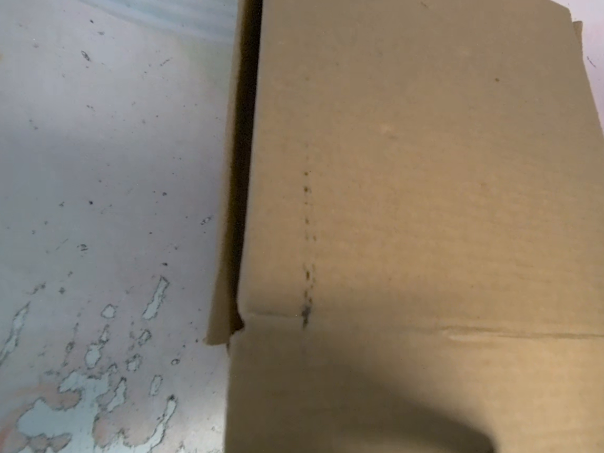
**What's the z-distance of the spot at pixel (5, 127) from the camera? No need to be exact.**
Looks like 0.16 m.

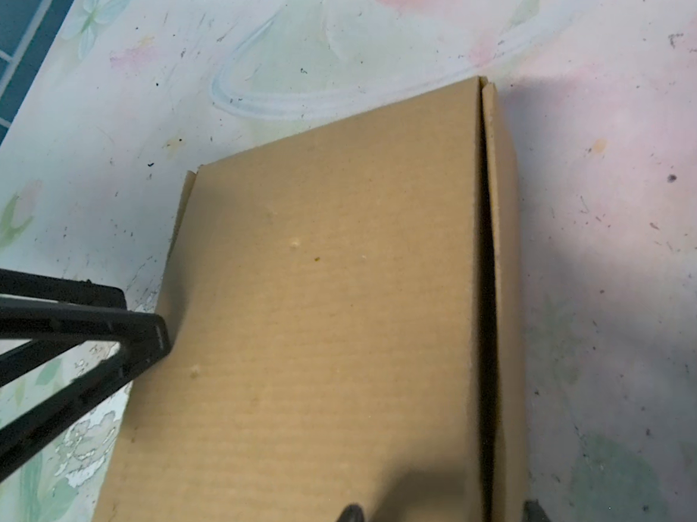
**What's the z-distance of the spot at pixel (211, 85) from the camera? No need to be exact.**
Looks like 0.35 m.

